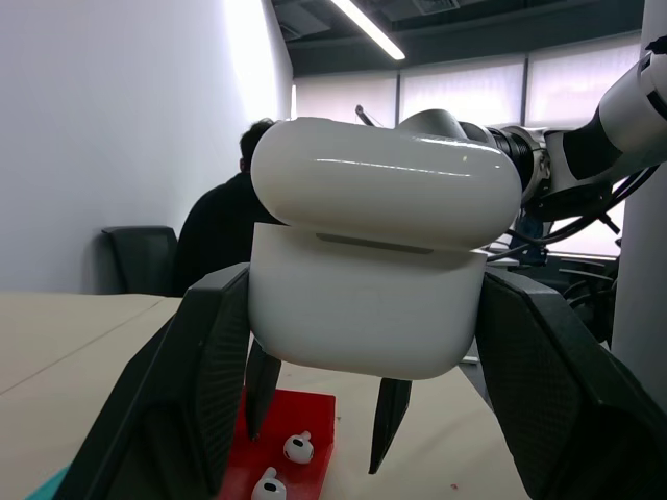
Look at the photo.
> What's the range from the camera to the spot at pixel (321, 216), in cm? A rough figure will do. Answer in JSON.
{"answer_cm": 8}
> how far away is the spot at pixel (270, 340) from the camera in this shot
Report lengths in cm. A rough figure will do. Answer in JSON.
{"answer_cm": 9}
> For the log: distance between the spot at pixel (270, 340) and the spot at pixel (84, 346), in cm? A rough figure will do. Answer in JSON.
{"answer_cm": 47}
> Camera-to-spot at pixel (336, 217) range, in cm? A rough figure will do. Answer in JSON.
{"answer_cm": 8}
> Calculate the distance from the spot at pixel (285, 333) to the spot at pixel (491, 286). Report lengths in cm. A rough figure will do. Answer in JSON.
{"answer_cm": 4}
